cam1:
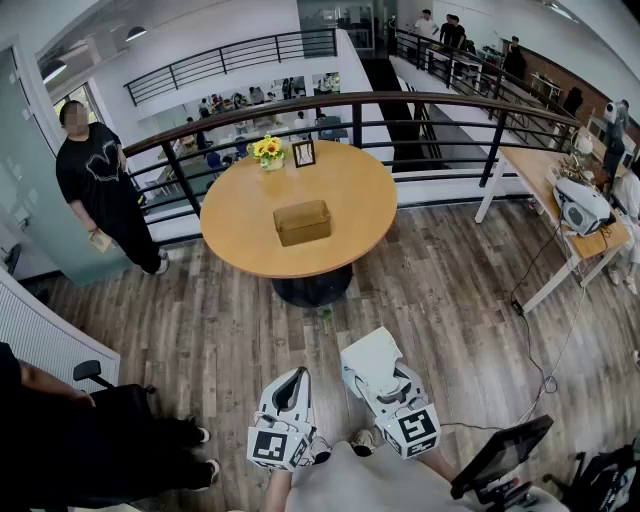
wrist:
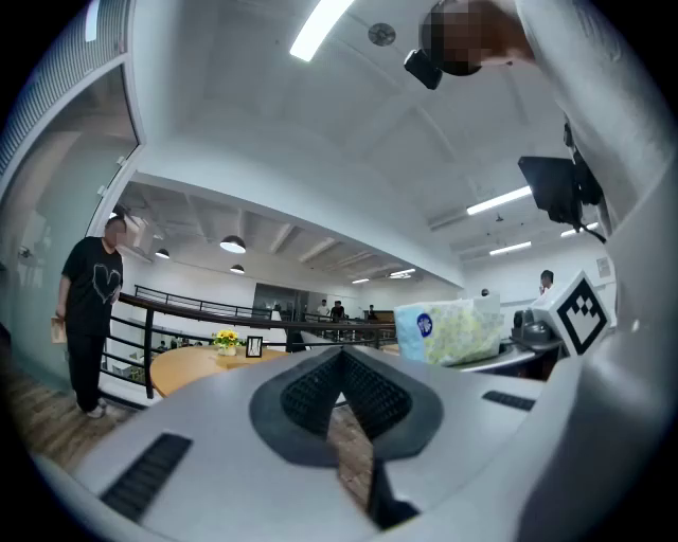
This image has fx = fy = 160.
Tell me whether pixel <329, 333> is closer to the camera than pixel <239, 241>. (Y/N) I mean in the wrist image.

N

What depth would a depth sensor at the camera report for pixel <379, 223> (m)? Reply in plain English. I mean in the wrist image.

The estimated depth of pixel <379, 223> from the camera is 2.42m.

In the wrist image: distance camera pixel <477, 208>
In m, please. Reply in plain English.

Looking through the camera, pixel <477, 208> is about 1.89m away.

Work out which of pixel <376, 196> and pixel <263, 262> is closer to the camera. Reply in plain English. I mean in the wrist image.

Between pixel <376, 196> and pixel <263, 262>, the one more in the foreground is pixel <376, 196>.

